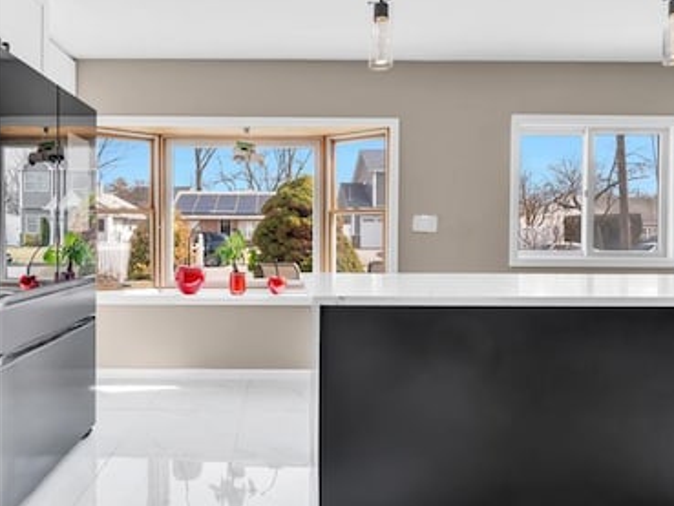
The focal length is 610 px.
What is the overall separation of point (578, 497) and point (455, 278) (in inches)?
38.0

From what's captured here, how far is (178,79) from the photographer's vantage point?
4326 mm

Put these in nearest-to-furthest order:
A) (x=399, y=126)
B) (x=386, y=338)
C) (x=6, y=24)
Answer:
(x=386, y=338) < (x=6, y=24) < (x=399, y=126)

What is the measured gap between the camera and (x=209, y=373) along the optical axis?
14.5 ft

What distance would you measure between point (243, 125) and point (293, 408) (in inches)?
80.0

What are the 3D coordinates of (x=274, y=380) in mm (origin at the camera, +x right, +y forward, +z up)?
(-465, 4465, -940)

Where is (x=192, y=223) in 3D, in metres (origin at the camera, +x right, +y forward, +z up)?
(-1.15, 4.75, 0.23)

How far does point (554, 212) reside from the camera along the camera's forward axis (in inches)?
184

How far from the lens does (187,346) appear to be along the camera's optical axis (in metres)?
4.41

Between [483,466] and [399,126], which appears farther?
[399,126]

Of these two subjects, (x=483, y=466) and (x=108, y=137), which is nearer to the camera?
(x=483, y=466)

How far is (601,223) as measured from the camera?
4705 mm

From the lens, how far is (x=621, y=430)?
2344mm

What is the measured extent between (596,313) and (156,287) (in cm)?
332

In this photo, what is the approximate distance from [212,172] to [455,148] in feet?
6.13

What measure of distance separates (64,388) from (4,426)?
0.63 meters

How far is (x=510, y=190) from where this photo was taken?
4.56m

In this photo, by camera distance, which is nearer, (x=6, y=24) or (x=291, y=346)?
(x=6, y=24)

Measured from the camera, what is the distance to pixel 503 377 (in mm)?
2316

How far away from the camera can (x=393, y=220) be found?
4.48 metres

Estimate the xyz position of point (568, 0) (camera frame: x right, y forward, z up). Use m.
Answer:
(1.27, 3.41, 1.39)

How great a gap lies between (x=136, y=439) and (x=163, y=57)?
2629 mm

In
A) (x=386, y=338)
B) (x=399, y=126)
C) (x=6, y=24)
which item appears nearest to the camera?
(x=386, y=338)
